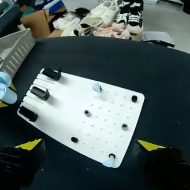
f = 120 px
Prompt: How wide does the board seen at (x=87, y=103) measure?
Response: 0.159 m.

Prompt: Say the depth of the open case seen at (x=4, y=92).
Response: 0.153 m.

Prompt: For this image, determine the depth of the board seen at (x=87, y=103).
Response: 0.265 m.

